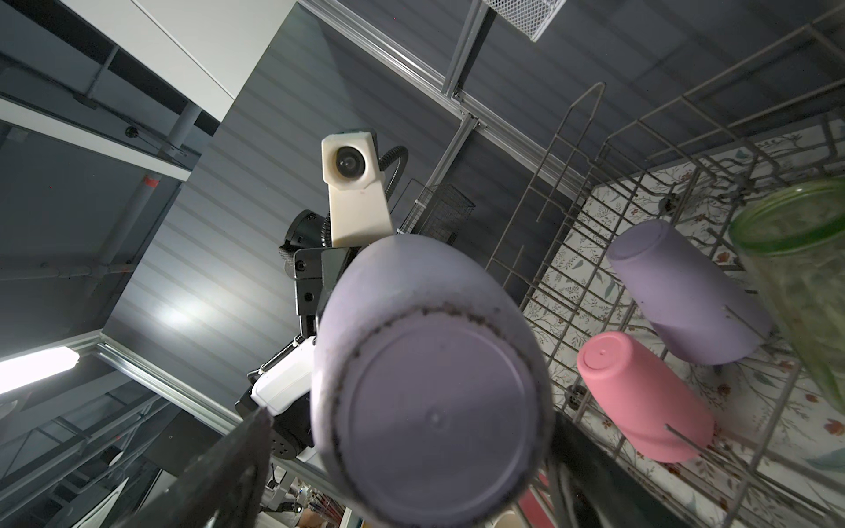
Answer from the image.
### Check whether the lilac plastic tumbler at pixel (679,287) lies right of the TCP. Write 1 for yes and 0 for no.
1

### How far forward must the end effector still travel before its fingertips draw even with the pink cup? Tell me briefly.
It's 5.0 inches.

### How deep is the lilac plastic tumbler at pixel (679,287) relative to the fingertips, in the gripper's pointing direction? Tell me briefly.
Estimated 6.8 inches.

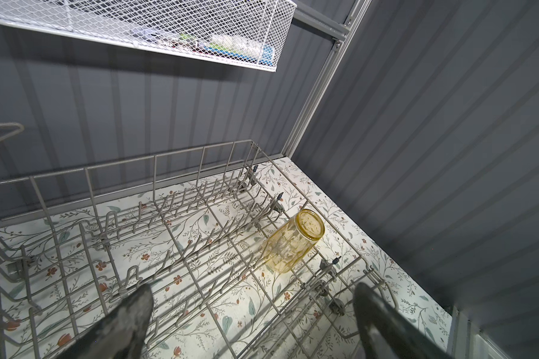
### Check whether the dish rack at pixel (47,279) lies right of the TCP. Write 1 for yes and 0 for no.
0

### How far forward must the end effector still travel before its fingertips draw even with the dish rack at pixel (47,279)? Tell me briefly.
It's 6.6 inches.

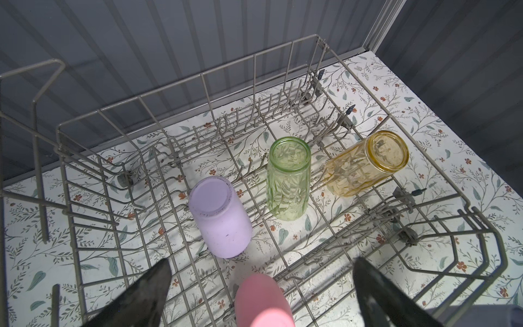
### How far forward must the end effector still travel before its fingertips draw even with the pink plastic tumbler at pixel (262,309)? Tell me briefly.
It's 2.3 inches.

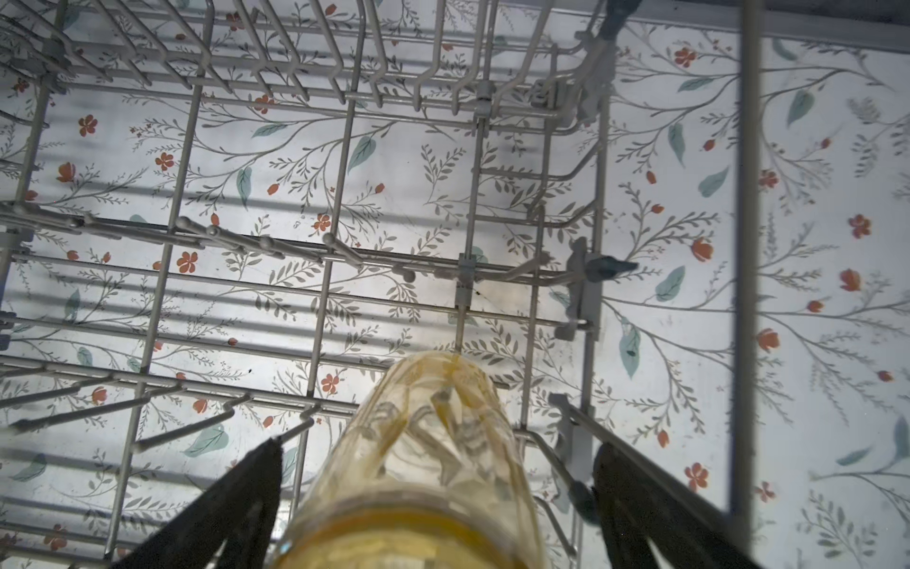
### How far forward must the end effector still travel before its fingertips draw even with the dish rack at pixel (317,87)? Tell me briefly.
It's 8.9 inches.

